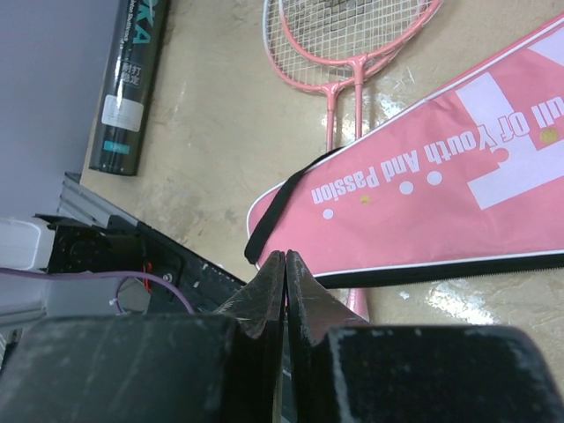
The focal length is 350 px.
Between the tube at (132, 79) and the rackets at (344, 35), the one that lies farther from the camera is the tube.
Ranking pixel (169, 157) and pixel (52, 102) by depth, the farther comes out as pixel (52, 102).
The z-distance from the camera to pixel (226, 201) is 464mm.
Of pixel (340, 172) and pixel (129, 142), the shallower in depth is pixel (340, 172).
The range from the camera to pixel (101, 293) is 608mm.
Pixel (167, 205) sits 531mm from the camera.
